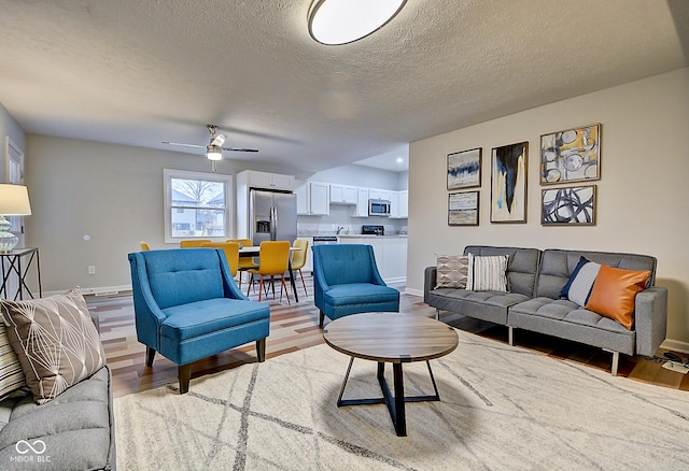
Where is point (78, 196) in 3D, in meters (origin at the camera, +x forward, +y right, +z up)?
(5.12, -4.15, 0.61)

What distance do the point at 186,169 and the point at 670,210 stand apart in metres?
6.66

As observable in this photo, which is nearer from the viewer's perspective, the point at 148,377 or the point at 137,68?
the point at 148,377

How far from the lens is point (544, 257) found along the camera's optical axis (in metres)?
3.41

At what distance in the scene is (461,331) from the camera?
342 cm

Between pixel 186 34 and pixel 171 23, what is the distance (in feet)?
0.45

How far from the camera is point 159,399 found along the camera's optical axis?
2021mm

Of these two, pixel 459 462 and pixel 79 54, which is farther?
pixel 79 54

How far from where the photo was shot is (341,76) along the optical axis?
2969 mm

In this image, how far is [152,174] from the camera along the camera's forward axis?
573 cm

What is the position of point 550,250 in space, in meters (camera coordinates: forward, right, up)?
(3.43, 2.15, -0.15)

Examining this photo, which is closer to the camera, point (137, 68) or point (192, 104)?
point (137, 68)

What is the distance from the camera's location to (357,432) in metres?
1.71

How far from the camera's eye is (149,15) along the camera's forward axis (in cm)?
212

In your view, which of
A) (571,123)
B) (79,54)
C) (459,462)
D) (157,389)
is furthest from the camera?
(571,123)

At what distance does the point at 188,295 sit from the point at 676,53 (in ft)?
14.0

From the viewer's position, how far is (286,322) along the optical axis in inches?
146

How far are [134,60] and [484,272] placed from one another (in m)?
3.82

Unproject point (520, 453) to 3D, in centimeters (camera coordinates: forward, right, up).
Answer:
(156, 84, -104)

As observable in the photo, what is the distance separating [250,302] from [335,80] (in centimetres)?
213

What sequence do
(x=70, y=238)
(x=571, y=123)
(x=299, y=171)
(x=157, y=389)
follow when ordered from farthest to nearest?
(x=299, y=171)
(x=70, y=238)
(x=571, y=123)
(x=157, y=389)

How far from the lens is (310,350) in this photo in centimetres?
286

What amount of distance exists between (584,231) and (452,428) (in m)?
2.75
